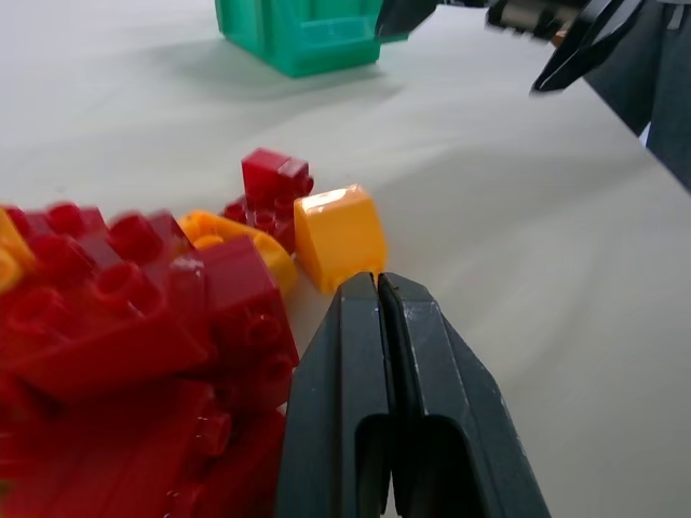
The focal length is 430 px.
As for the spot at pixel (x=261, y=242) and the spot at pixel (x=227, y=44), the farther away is the spot at pixel (x=227, y=44).
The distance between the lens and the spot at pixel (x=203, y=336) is 9.4 centimetres.
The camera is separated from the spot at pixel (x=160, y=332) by 8.4 centimetres.
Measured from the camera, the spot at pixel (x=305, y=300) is 16.6 centimetres away.
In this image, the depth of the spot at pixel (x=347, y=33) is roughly 33.2 centimetres.
